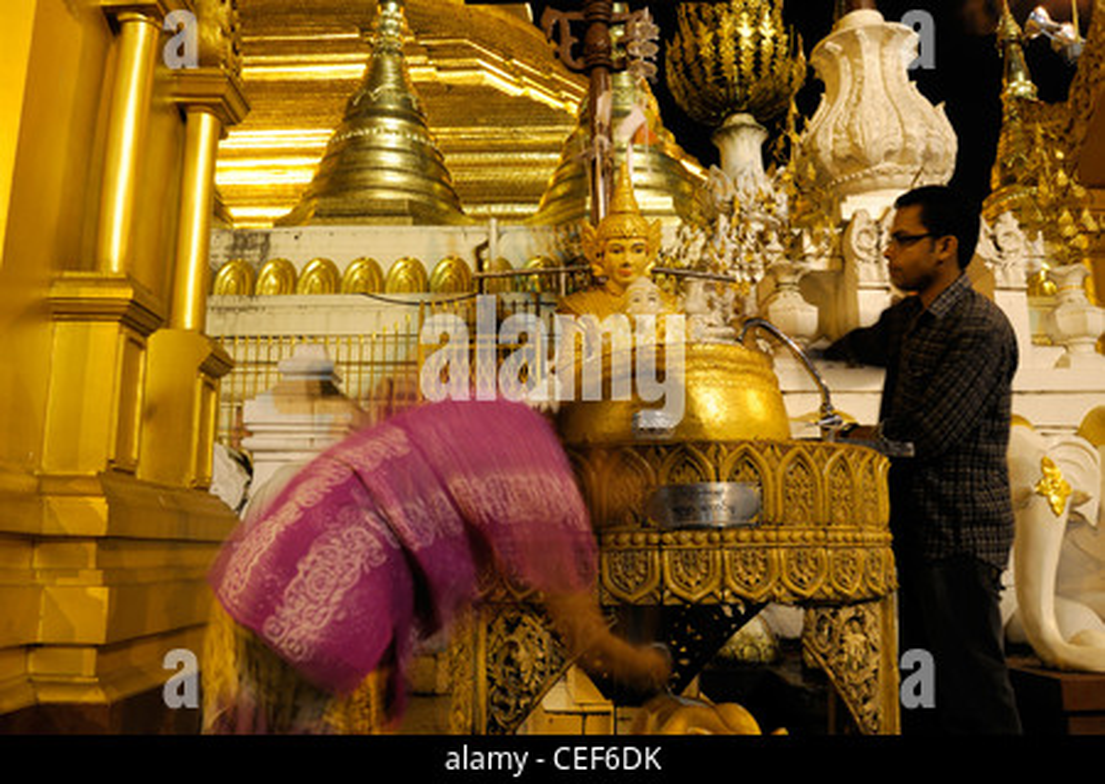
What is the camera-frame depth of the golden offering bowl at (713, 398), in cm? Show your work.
Edge pixels: (557, 415), (787, 413)
Actual size across the view: about 36.8 cm
Apparent size = sqrt((787 - 557)^2 + (415 - 413)^2) = 230 px
Focal length: about 820 px
Depth = focal length * actual size / apparent size = 820 * 36.8 / 230 = 131.2 cm
